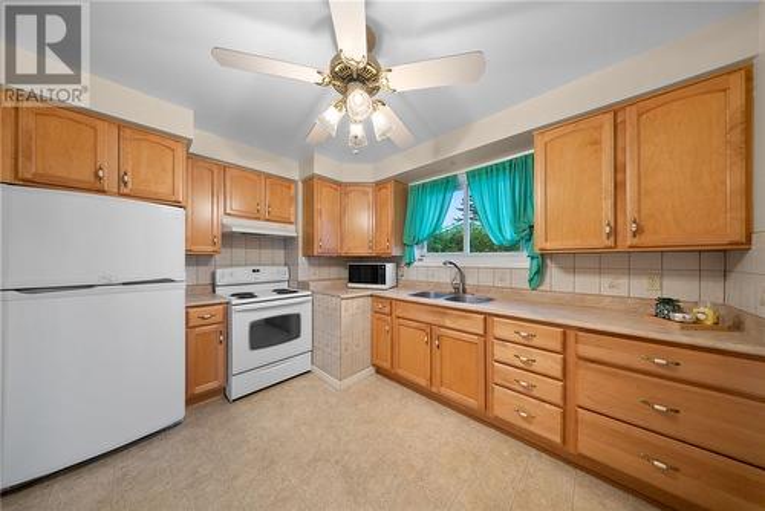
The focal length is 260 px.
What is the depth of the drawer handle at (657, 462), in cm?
121.6
